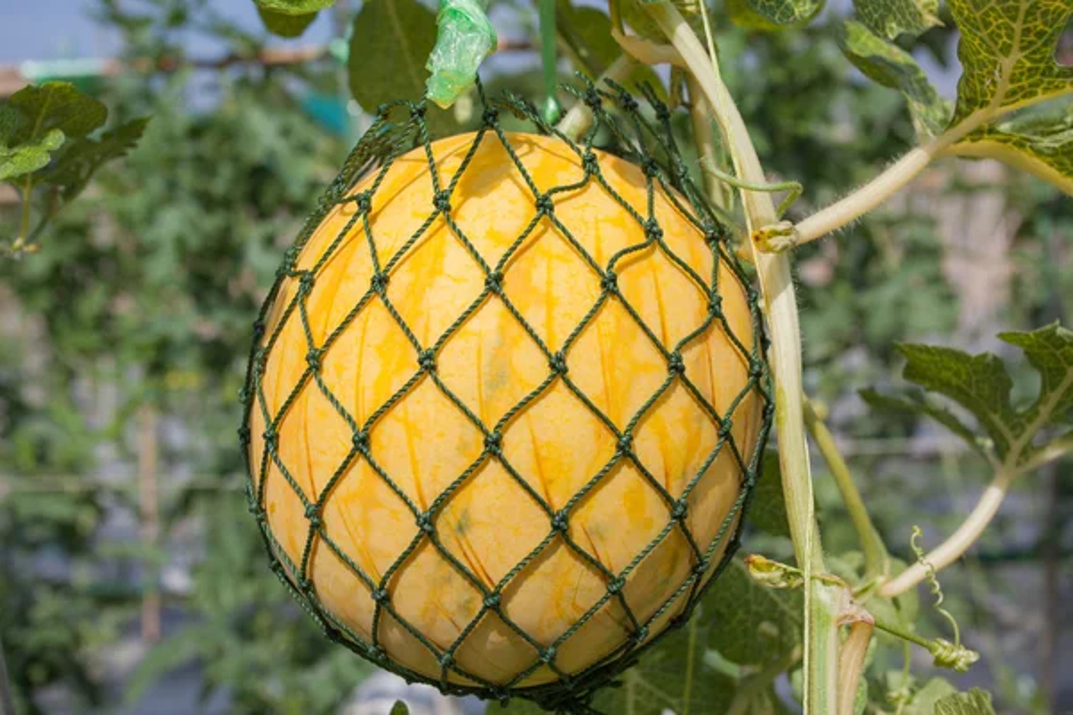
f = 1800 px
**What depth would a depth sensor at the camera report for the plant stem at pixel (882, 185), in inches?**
25.3

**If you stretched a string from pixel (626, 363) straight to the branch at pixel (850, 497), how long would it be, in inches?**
5.8

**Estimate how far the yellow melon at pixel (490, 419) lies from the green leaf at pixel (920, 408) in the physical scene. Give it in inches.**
10.8

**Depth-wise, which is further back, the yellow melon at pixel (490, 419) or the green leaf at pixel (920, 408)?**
green leaf

